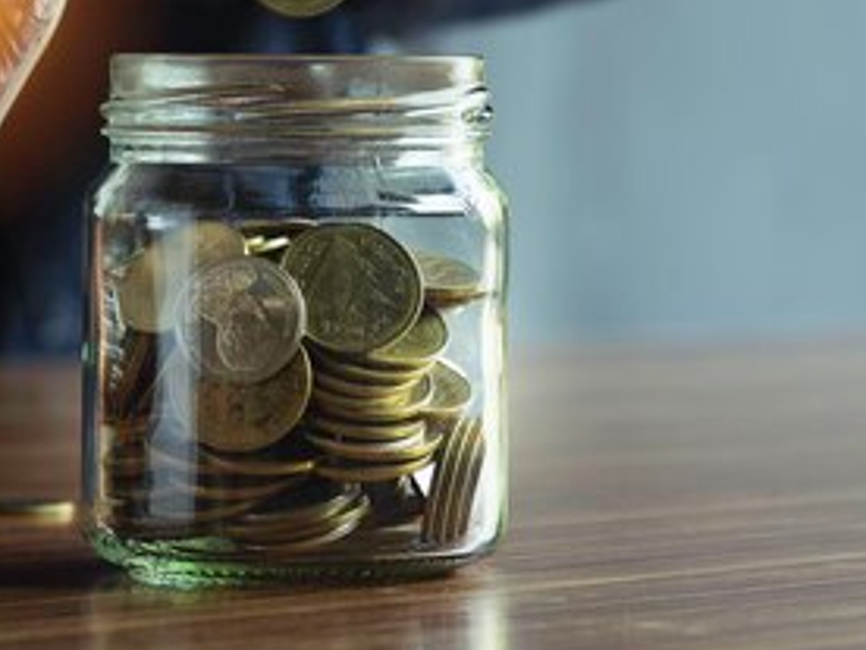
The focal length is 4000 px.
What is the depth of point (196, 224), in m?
0.638
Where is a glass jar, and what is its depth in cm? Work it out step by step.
Pixel: (296, 321)
Opposite edges: (283, 573), (309, 58)
Size in the image = √((309 - 283)² + (573 - 58)²) = 516 px
Actual size ≈ 8.2 cm
Depth = focal length · actual size / size in the image = 4000 · 8.2 / 516 = 63.6 cm
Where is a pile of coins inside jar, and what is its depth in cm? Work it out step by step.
Pixel: (290, 390)
Opposite edges: (101, 375), (475, 406)
Size in the image = √((475 - 101)² + (406 - 375)²) = 375 px
Actual size ≈ 5.8 cm
Depth = focal length · actual size / size in the image = 4000 · 5.8 / 375 = 61.9 cm
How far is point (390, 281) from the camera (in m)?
0.623
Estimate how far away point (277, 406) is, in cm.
61.7
